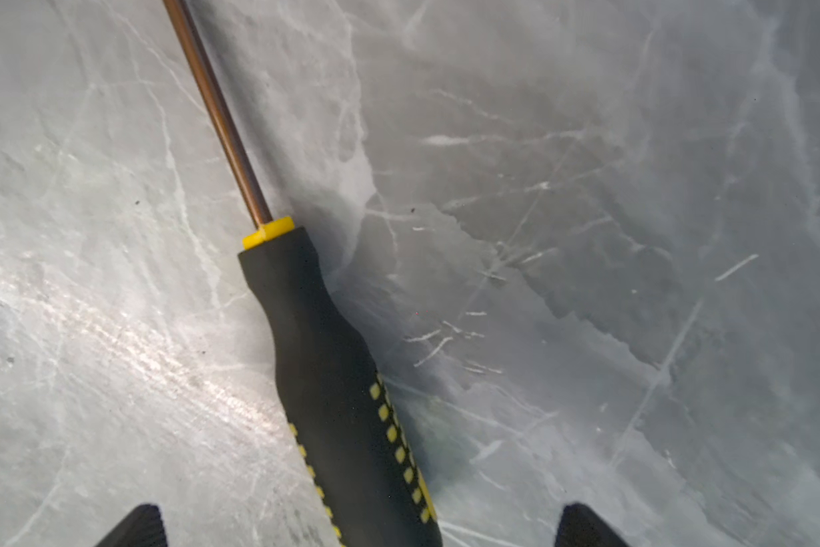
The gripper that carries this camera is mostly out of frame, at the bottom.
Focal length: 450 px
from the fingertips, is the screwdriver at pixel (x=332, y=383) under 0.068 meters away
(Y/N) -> Y
